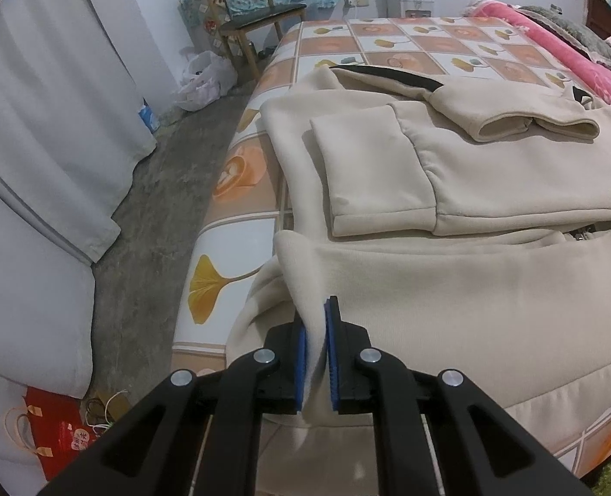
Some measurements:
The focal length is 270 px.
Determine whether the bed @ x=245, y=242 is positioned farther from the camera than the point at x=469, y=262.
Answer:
Yep
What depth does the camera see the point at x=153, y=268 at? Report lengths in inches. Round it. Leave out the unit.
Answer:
33
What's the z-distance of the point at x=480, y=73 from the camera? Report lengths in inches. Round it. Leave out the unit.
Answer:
10
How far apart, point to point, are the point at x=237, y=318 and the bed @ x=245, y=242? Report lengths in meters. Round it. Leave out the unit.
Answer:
0.06
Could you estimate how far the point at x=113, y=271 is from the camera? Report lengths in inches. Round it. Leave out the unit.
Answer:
34
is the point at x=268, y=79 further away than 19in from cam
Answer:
Nope
